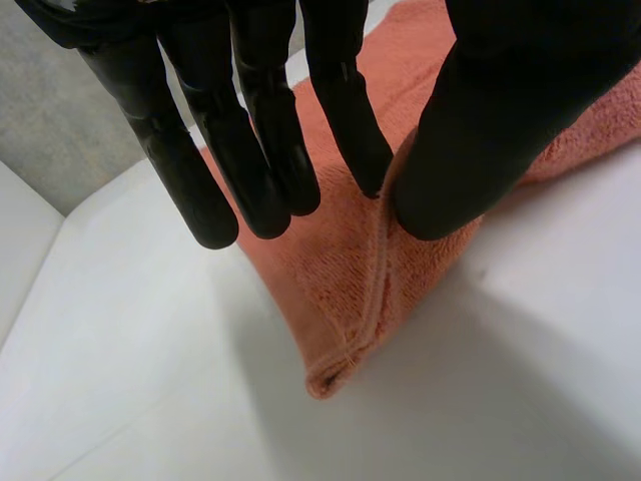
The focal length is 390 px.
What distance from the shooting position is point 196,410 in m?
0.172

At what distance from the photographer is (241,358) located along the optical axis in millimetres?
182

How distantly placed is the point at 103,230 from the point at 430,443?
42.8 cm

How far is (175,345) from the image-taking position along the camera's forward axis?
8.42 inches

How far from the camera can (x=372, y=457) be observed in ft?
0.408

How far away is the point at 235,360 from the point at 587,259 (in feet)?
0.492

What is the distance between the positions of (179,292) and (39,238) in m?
0.377

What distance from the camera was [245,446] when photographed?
14.8cm

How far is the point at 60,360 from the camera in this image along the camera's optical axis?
0.267 m

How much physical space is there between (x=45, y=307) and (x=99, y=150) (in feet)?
1.102

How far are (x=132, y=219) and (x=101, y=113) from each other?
281mm

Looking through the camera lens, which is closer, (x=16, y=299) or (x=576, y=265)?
(x=576, y=265)

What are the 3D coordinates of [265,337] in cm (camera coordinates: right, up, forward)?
(-2.6, -4.4, 18.5)

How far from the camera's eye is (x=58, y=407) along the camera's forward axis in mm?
228

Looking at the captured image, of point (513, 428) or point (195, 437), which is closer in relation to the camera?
point (513, 428)

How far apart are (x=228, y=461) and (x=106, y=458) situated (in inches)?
2.87

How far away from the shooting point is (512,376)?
122 mm

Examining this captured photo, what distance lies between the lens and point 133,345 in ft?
0.770

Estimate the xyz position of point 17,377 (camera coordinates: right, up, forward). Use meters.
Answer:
(-0.220, -0.097, 0.283)

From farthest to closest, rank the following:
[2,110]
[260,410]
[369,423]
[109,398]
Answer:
[2,110]
[109,398]
[260,410]
[369,423]

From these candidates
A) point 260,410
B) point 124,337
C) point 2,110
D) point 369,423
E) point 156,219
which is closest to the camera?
point 369,423

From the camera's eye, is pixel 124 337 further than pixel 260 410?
Yes

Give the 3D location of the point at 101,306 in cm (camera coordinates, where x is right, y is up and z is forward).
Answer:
(-16.7, -4.7, 29.6)
